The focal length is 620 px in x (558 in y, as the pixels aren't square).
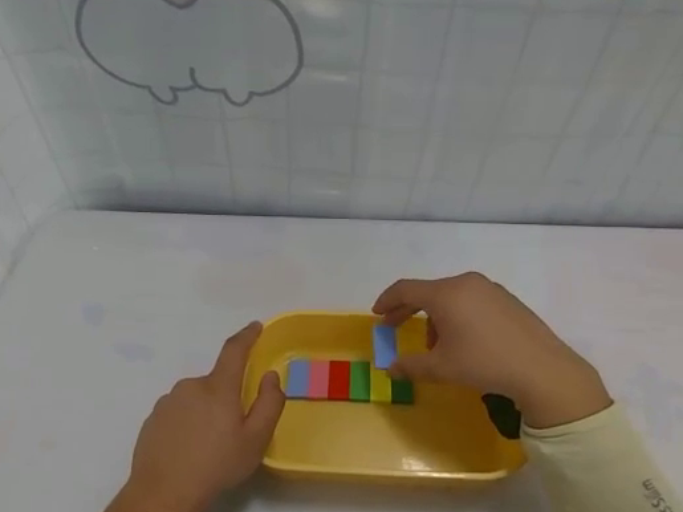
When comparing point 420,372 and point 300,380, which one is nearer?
point 420,372

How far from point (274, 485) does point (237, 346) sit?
5.23 inches

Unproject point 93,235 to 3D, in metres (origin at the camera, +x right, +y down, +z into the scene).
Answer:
(-0.298, -0.026, 0.735)

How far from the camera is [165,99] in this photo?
62.1 centimetres

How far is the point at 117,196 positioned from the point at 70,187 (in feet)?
0.181

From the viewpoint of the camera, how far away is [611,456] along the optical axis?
1.286 feet

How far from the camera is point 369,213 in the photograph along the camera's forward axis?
2.409 ft

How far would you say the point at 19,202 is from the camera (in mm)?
695

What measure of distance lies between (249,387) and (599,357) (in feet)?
1.113

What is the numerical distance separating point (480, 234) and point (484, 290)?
0.252 metres

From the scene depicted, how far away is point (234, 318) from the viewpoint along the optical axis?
26.05 inches

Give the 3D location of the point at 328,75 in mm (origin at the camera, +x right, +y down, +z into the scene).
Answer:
(-13, -189, 590)

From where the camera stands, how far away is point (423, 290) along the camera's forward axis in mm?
484

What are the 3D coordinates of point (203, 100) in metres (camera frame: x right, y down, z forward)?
(-0.138, -0.172, 0.619)

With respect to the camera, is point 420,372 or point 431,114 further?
point 431,114

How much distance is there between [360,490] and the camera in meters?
0.511

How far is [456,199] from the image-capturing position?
27.91 inches

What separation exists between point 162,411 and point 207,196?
1.089 feet

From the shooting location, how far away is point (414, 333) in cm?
54.1

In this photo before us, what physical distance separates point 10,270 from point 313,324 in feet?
1.165
